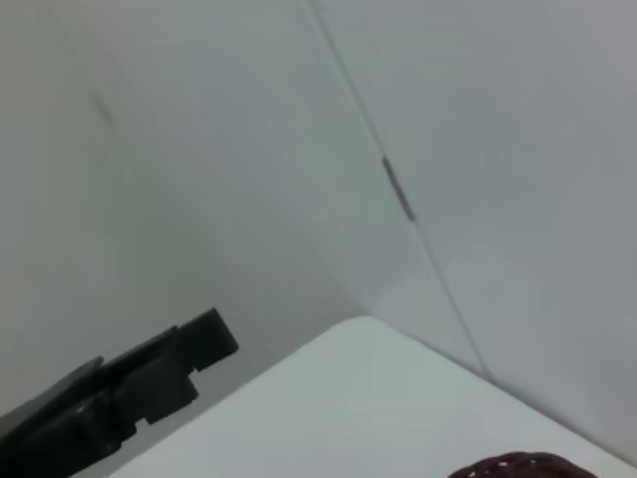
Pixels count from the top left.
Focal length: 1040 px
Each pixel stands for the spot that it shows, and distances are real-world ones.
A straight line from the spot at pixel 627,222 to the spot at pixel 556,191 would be 4.1 centimeters long.
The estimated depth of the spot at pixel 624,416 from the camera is 51.9 centimeters.
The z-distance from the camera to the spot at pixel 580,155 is 41.1 centimeters.
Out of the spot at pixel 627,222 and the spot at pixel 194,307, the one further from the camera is the spot at pixel 194,307.
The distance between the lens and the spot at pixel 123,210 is 104.4 centimeters.
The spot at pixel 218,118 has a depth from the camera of 77.7 centimeters.
